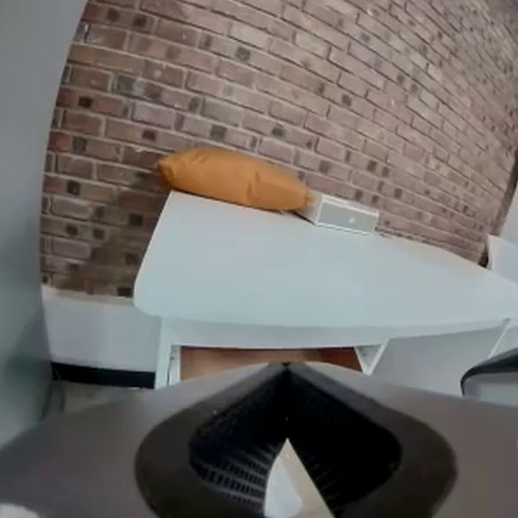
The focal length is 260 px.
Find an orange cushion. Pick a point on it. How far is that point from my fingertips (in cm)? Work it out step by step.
Where the fingertips would meet: pixel (307, 359), depth ≈ 11.0 cm
Orange cushion: pixel (217, 173), depth ≈ 57.8 cm
Forward = object depth - fingertip depth = 57.8 - 11.0 = 46.8 cm
Right of the fingertips ≈ -17.2 cm
Down from the fingertips ≈ -20.0 cm
Total distance = √(forward² + right² + down²) = √(46.8² + (-17.2)² + (-20.0)²) = 53.7 cm
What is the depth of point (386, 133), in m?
0.922
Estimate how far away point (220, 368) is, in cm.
39.2
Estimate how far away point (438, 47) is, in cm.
88.7
